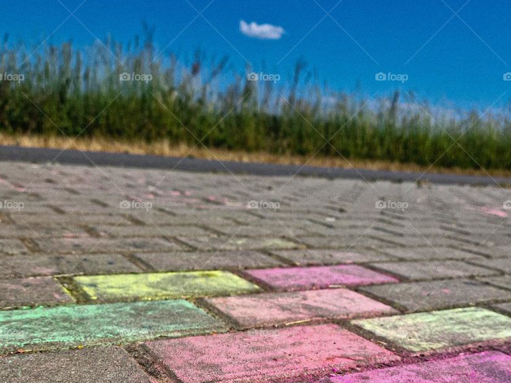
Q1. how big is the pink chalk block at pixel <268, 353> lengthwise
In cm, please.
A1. 18.0 centimetres

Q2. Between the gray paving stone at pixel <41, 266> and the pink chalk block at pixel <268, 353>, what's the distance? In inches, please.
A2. 12.6 inches

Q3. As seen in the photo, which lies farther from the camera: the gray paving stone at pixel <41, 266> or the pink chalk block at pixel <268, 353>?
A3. the gray paving stone

